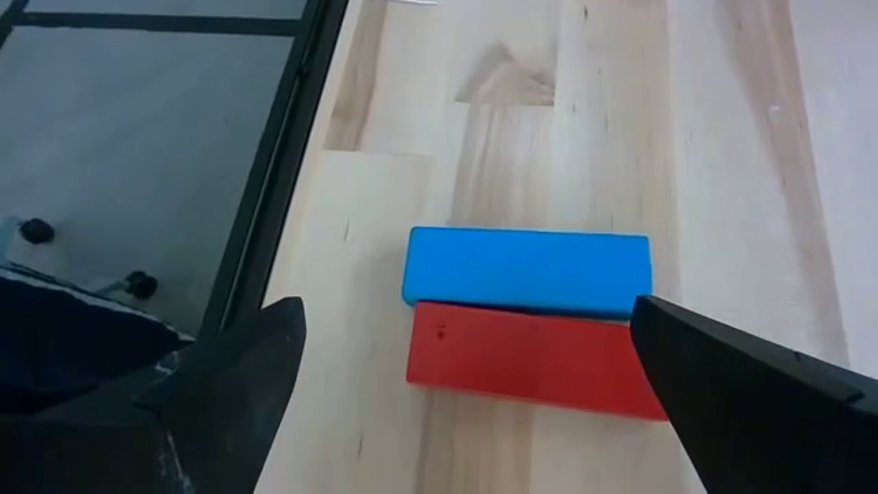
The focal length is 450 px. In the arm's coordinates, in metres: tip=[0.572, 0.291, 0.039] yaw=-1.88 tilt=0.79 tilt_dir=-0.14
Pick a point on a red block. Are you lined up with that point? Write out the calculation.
Red block: at (556, 361)
Where the gripper would land, going straight down: (486, 339)
Offset right in the image ≈ 0.020 m
Offset up in the image ≈ -0.006 m
Image right, in the arm's axes = (cos(yaw), sin(yaw)) = (cos(-1.88), sin(-1.88)) = (-0.304, -0.953)
Image up, in the arm's axes = (-sin(yaw), cos(yaw)) = (0.953, -0.304)
Move = offset right × image right + offset up × image up = 0.020 × (-0.304, -0.953) + (-0.006) × (0.953, -0.304) = (-0.012, -0.017) m
New position = tip + move = (0.572, 0.291) + (-0.012, -0.017) = (0.560, 0.274) m
Length of the move = √((-0.012)² + (-0.017)²) = 0.021 m
Lined up (within 0.02 m)? 0.021 ≥ 0.02, so no
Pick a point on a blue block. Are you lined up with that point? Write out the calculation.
Blue block: at (571, 273)
Where the gripper would land, going straight down: (486, 339)
Offset right in the image ≈ 0.026 m
Offset up in the image ≈ 0.019 m
Image right, in the arm's axes = (cos(yaw), sin(yaw)) = (cos(-1.88), sin(-1.88)) = (-0.304, -0.953)
Image up, in the arm's axes = (-sin(yaw), cos(yaw)) = (0.953, -0.304)
Move = offset right × image right + offset up × image up = 0.026 × (-0.304, -0.953) + 0.019 × (0.953, -0.304) = (0.010, -0.031) m
New position = tip + move = (0.572, 0.291) + (0.010, -0.031) = (0.582, 0.260) m
Length of the move = √(0.010² + (-0.031)²) = 0.033 m
Lined up (within 0.02 m)? 0.033 ≥ 0.02, so no
